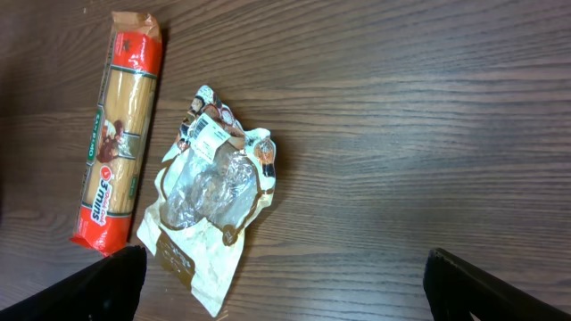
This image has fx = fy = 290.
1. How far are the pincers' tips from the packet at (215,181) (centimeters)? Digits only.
21.8
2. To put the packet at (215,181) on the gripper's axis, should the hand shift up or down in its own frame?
down
